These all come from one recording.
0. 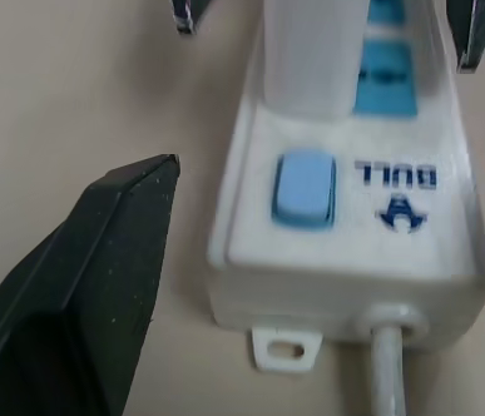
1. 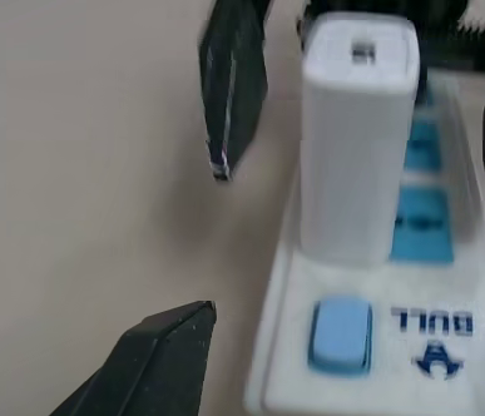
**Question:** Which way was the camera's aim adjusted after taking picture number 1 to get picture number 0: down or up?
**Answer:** down

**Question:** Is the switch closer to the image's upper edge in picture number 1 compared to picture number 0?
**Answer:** no

